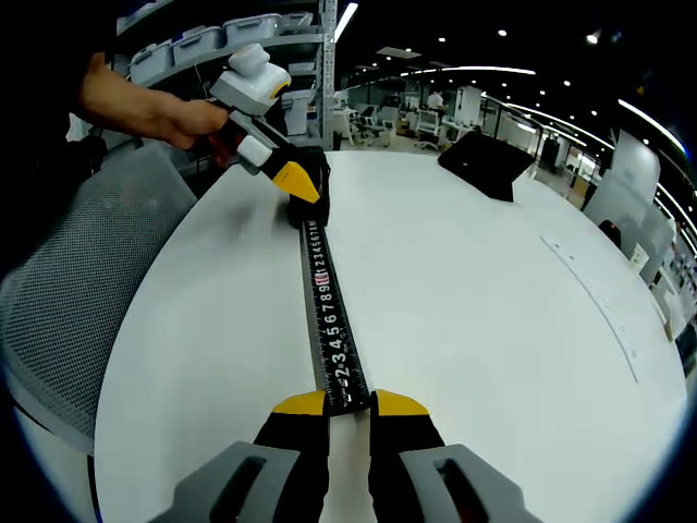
the spot at (354, 245) or the spot at (540, 222) farther away = The spot at (540, 222).
distant one of the spot at (315, 184), the spot at (521, 315) = The spot at (315, 184).
the spot at (435, 184) distance from lens = 15.2 in.
est. distance the spot at (355, 340) to the spot at (315, 184) = 6.6 in.
depth reading for the spot at (491, 404) = 4.6 in.
depth at the spot at (355, 340) = 6.1 in.
